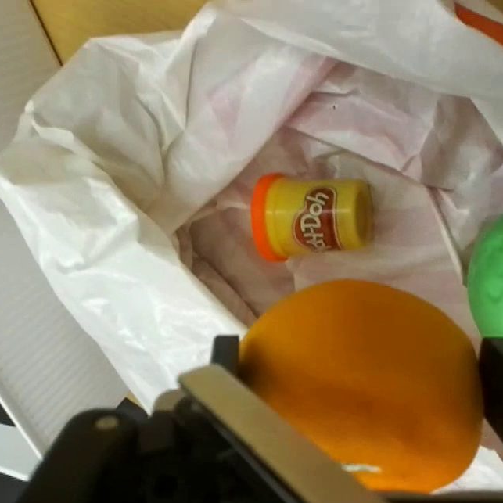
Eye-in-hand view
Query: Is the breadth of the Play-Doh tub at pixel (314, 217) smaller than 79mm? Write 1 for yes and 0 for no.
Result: 1
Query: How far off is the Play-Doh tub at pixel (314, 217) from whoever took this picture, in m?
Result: Approximately 0.295m.
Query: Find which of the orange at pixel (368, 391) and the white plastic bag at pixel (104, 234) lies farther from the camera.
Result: The white plastic bag.
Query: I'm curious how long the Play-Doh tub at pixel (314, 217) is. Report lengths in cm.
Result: Approximately 6.5cm.
